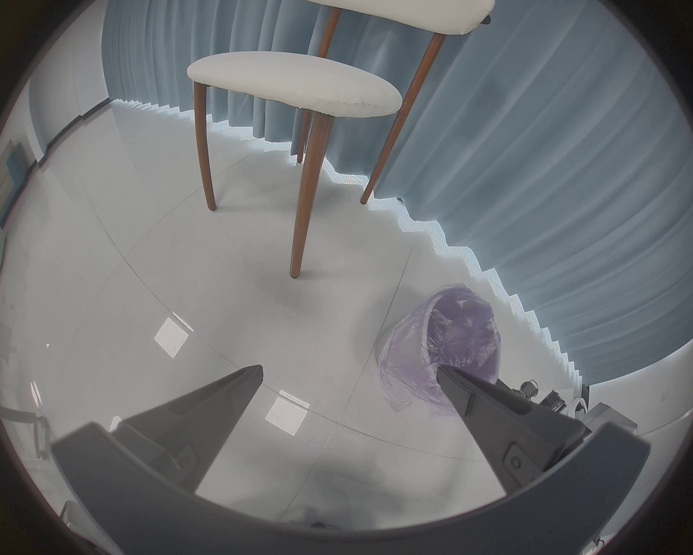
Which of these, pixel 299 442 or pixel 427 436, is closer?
pixel 299 442

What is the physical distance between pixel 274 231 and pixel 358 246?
0.919 feet

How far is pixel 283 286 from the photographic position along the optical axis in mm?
499

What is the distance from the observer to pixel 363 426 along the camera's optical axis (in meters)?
0.402

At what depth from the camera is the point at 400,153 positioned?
0.537 m

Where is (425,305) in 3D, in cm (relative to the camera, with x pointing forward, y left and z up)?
(32.2, -14.3, -5.0)

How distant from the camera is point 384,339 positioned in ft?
1.713

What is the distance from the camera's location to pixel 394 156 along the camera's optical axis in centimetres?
55.5

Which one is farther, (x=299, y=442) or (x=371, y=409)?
(x=371, y=409)

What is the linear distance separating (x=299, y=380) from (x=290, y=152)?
0.845 m

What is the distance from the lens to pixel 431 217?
0.736m

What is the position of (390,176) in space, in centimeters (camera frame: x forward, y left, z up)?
(62.0, -16.0, 37.2)

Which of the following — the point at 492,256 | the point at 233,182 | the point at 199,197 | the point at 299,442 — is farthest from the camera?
the point at 492,256

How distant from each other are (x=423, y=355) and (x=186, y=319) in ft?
1.791

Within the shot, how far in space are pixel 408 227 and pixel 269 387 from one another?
74.9 centimetres

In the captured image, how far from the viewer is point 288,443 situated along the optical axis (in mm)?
340

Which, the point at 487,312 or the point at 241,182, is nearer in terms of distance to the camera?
the point at 487,312

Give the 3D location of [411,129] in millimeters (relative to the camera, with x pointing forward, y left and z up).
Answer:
(461, -199, 454)

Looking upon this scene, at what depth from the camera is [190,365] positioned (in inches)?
13.64

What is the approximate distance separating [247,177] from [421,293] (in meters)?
0.785

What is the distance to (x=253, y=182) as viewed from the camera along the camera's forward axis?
614 mm

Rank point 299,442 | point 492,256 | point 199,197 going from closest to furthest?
1. point 299,442
2. point 199,197
3. point 492,256

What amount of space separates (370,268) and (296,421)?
0.484 meters
